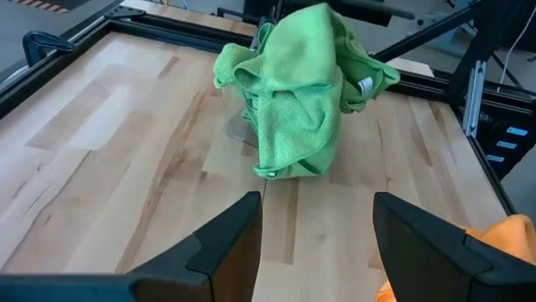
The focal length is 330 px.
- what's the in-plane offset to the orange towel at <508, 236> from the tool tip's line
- Right: 25.4 cm, then down: 17.9 cm
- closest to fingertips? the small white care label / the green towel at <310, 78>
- The green towel
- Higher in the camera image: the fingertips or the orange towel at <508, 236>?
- The fingertips
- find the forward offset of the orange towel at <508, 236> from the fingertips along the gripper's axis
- Approximately 24.0 cm
